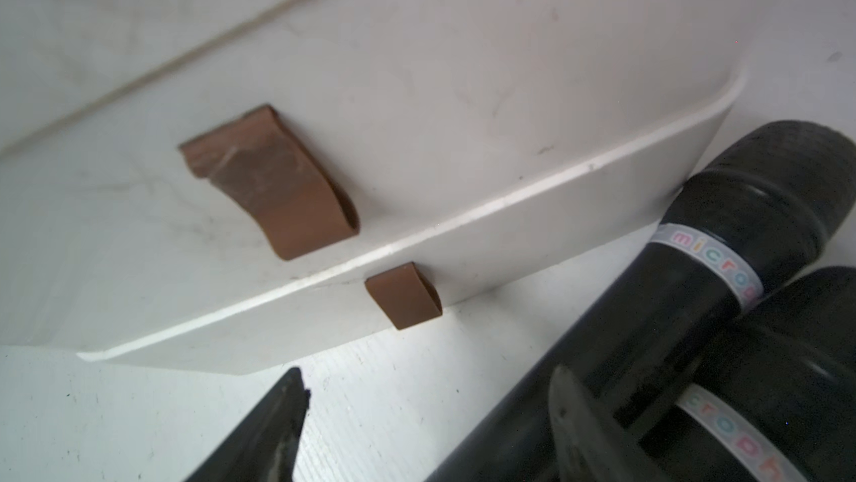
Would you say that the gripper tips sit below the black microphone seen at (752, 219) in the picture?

yes

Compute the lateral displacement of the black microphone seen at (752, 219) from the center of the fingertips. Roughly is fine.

10 cm to the right

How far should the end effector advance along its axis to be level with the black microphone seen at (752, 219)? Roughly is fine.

3 cm

